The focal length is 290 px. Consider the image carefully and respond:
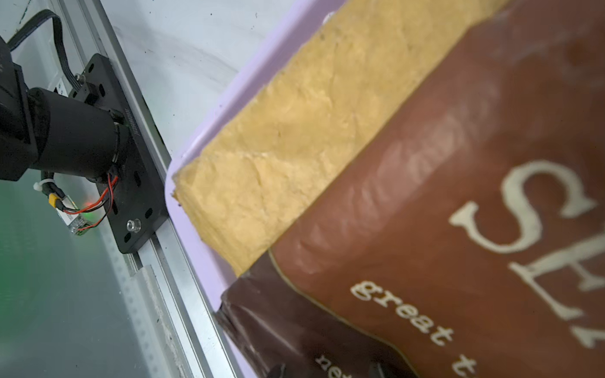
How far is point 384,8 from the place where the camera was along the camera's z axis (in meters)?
0.082

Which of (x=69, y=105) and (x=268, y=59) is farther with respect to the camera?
(x=69, y=105)

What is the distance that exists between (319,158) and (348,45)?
32mm

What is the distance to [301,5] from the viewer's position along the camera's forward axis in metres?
0.121

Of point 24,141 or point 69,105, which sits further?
point 69,105

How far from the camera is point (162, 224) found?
27.5 centimetres

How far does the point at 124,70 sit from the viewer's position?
13.13 inches

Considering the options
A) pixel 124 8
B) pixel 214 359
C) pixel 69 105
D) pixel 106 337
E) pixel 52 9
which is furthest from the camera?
pixel 52 9

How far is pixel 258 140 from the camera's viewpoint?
0.317 ft

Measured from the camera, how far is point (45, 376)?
34.0 cm

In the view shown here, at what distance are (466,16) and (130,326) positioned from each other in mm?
330

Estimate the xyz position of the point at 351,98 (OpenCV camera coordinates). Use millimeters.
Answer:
(15, -24, 84)

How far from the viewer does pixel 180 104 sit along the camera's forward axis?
28.0cm

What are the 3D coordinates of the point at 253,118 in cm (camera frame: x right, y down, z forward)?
(-1.5, -2.1, 9.8)

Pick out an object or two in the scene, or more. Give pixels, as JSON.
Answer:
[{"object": "lilac basket", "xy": [210, 131]}, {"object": "dark brown Kettle bag", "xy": [555, 181]}]

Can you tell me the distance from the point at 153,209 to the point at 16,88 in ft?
0.398

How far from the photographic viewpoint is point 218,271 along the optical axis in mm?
129

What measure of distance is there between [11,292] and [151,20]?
14.50 inches
